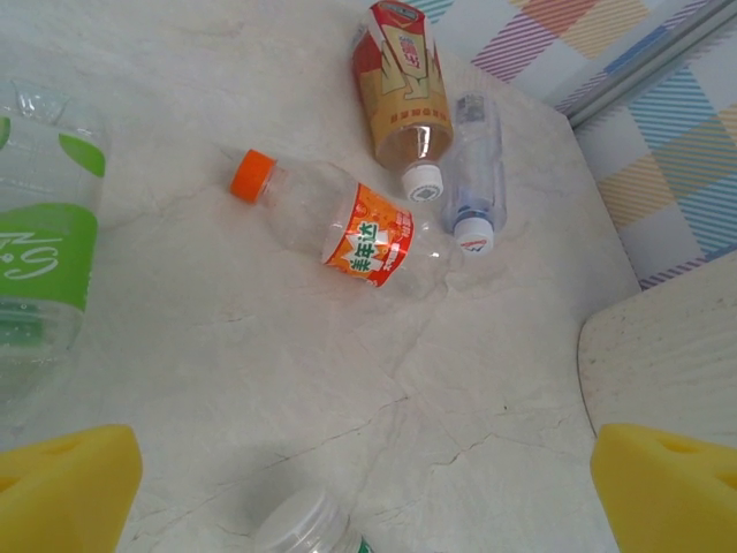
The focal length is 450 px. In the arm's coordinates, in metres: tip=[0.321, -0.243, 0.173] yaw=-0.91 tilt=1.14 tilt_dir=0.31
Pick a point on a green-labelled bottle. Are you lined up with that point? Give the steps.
Green-labelled bottle: pixel (40, 259)
Where the gripper would land if lowered vertically: (157, 510)
Offset right in the image: about -0.072 m
Offset up in the image: about 0.070 m
Image right, in the arm's axes = (cos(yaw), sin(yaw)) = (cos(-0.91), sin(-0.91)) = (0.614, -0.790)
Image up, in the arm's axes = (-sin(yaw), cos(yaw)) = (0.790, 0.614)
Move = offset right * image right + offset up * image up = -0.072 * (0.614, -0.790) + 0.070 * (0.790, 0.614) = (0.011, 0.100) m
New position = tip + move = (0.321, -0.243) + (0.011, 0.100) = (0.332, -0.143) m
Distance to move = sqrt(0.011^2 + 0.100^2) = 0.101 m
Lined up (within 0.02 m)? 0.101 >= 0.02, so no
